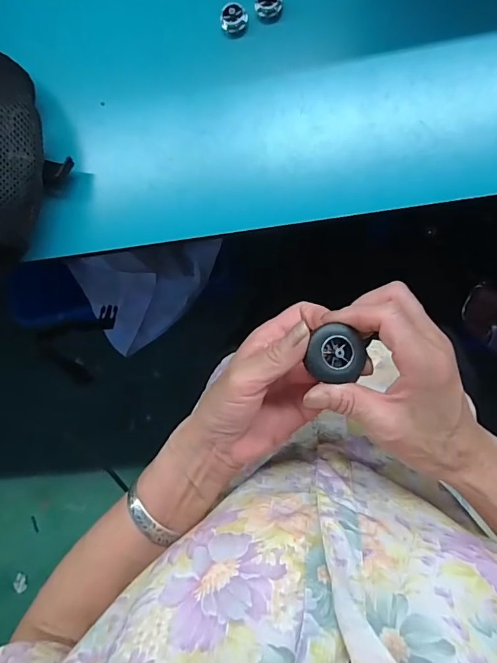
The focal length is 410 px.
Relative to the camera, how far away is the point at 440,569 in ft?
0.75

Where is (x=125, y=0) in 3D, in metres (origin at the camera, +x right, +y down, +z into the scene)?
(-0.125, -0.337, 0.393)

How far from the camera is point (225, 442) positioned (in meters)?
0.29

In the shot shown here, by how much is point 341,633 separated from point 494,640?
70mm

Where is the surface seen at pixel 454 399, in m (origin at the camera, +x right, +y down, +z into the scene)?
(0.119, 0.038, 0.240)

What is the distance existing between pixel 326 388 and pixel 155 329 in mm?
656

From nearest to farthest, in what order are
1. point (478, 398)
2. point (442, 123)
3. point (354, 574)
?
1. point (354, 574)
2. point (442, 123)
3. point (478, 398)

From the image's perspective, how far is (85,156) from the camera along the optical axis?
411 millimetres

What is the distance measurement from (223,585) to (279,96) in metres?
0.39

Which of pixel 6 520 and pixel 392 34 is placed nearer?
pixel 392 34

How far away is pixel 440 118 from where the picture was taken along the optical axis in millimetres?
349

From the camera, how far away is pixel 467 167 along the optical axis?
344mm

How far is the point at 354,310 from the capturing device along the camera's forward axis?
255 mm

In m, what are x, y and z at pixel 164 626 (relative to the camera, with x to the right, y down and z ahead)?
(-0.042, 0.144, 0.216)

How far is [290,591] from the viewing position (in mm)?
219

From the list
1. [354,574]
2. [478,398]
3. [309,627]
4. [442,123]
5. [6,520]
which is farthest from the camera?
[6,520]

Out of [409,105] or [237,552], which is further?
[409,105]

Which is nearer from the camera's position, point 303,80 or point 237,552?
point 237,552

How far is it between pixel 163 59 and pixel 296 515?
420 mm

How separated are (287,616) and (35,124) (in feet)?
1.37

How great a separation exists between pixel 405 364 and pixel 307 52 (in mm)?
309

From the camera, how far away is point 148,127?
1.285ft

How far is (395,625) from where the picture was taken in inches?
8.01
